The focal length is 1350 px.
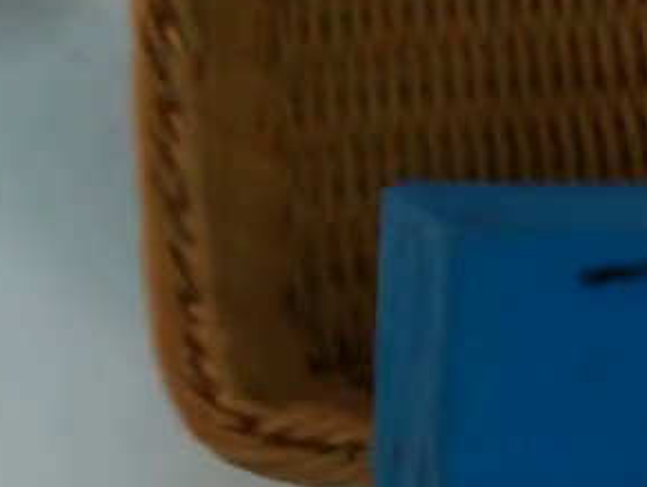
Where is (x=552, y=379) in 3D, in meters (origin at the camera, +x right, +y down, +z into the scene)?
(0.016, 0.010, 0.098)

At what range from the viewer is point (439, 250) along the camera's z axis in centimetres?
10.2

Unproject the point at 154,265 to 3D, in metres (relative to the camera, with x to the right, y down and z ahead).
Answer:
(-0.035, 0.005, 0.281)

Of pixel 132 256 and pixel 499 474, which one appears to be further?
pixel 132 256

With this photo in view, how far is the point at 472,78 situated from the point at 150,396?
0.383ft

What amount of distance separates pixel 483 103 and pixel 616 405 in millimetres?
262

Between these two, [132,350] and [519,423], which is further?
[132,350]

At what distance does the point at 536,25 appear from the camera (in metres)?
0.36

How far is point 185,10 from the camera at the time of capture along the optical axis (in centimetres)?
29.9

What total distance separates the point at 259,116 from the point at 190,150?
54 mm

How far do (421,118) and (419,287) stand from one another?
0.24 meters

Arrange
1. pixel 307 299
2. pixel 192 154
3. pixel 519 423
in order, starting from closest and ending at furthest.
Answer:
pixel 519 423 < pixel 192 154 < pixel 307 299

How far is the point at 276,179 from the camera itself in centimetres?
34.1

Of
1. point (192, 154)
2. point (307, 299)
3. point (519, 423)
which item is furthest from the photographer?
point (307, 299)

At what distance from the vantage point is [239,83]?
32.7 cm

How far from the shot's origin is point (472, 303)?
97 millimetres

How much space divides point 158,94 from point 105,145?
69 mm

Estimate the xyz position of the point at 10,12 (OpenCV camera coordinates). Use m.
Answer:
(-0.087, -0.064, 0.371)

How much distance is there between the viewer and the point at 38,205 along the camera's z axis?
1.151 ft

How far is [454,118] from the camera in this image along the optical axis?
13.88 inches

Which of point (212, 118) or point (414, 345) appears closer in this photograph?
point (414, 345)

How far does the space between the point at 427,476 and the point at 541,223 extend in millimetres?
21

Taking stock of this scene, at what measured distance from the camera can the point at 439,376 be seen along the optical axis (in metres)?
0.10
